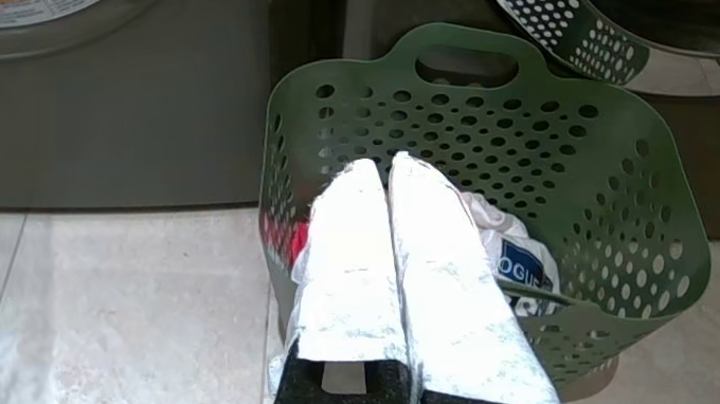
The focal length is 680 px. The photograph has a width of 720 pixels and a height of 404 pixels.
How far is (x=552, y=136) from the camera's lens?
0.775 m

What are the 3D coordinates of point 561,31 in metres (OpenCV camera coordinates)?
(0.189, -0.161, 0.658)

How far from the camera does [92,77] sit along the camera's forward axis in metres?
0.730

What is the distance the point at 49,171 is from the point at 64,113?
115 millimetres

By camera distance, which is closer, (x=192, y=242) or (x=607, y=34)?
(x=607, y=34)

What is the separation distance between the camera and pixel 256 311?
867 millimetres

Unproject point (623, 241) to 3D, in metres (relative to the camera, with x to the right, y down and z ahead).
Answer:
(0.277, 0.042, 0.739)

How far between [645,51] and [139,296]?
2.104 feet

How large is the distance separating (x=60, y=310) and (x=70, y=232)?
0.374 ft

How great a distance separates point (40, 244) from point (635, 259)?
722mm

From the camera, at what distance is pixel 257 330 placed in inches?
33.62

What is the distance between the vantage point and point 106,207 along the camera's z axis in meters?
0.913

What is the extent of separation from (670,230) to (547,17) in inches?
9.11

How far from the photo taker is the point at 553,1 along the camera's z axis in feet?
2.075

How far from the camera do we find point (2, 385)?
2.571 feet

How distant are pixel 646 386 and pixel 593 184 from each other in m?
0.272

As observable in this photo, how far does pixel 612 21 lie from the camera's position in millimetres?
651

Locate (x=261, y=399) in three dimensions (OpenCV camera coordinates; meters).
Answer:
(-0.116, 0.231, 0.804)

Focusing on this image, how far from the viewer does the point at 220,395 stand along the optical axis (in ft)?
2.636
